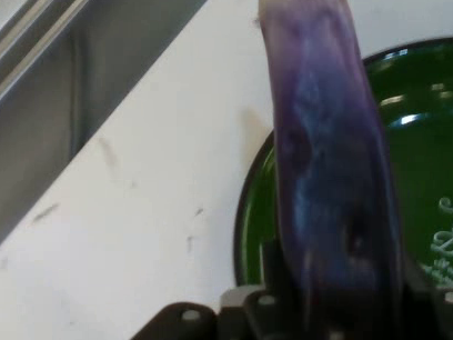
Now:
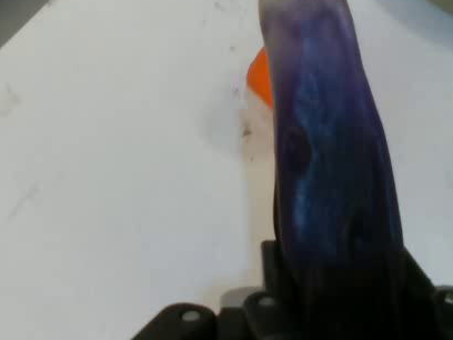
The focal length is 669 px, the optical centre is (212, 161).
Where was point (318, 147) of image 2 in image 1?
moved
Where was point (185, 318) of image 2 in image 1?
on the gripper
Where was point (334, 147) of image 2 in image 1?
moved
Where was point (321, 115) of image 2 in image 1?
moved
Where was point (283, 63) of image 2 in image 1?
moved
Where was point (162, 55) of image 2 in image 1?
out of view
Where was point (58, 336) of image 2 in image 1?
out of view
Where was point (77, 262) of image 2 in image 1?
out of view
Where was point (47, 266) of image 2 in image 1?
out of view
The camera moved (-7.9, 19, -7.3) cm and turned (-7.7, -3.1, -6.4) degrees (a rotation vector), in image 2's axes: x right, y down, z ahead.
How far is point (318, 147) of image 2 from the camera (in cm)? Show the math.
Same point in image 1: it moved, so can't triangulate
Estimated depth: about 15.3 cm
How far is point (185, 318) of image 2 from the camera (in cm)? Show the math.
Same point in image 1: it moves with the camera, so can't triangulate
Estimated depth: about 13.6 cm
